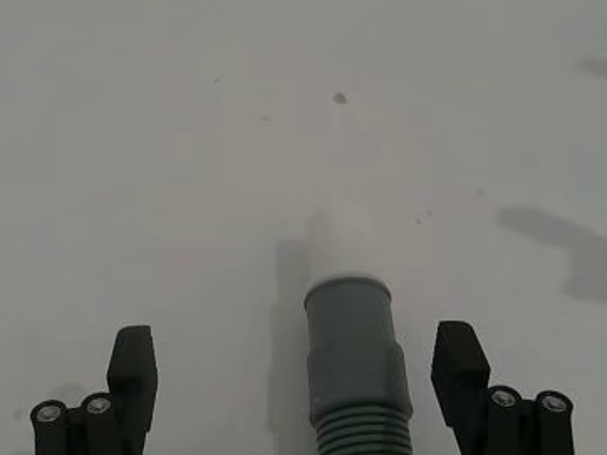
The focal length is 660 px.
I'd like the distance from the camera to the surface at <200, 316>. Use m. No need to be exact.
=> ~0.20 m
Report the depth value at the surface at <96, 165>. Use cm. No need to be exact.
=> ~23 cm
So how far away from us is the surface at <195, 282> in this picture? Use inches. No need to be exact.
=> ~8 in
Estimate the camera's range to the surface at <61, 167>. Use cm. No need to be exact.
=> ~23 cm
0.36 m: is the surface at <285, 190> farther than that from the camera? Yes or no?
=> no
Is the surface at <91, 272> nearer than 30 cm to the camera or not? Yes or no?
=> yes
